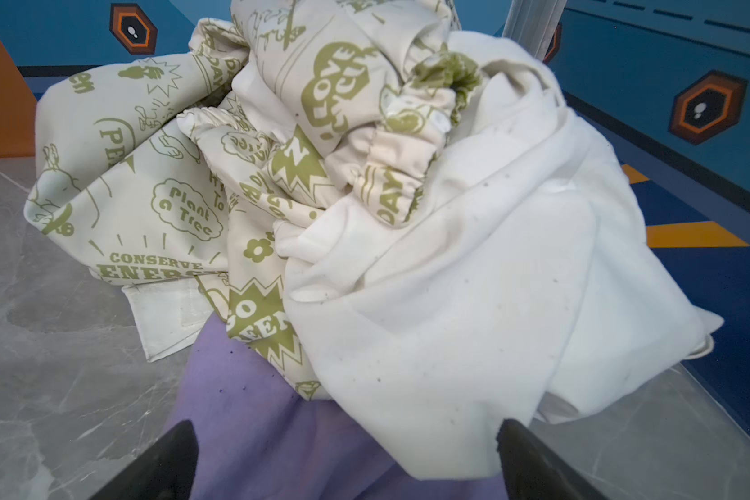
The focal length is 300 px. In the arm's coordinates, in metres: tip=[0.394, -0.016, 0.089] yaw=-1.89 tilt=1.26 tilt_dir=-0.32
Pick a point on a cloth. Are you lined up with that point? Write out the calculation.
Cloth: pixel (295, 475)
Spot straight below the gripper: (342, 484)
Gap right in the picture ≈ -0.021 m
Gap up in the picture ≈ 0.004 m
Picture right, in the arm's axes = (cos(yaw), sin(yaw)) = (cos(-1.89), sin(-1.89)) = (-0.314, -0.949)
Picture up, in the arm's axes = (-sin(yaw), cos(yaw)) = (0.949, -0.314)
Move = gap right · picture right + gap up · picture up = -0.021 · (-0.314, -0.949) + 0.004 · (0.949, -0.314) = (0.010, 0.019) m
Target = tip + move = (0.394, -0.016) + (0.010, 0.019) = (0.404, 0.003) m
Length of the move = √(0.010² + 0.019²) = 0.021 m
Lined up (within 0.02 m)? 0.021 ≥ 0.02, so no
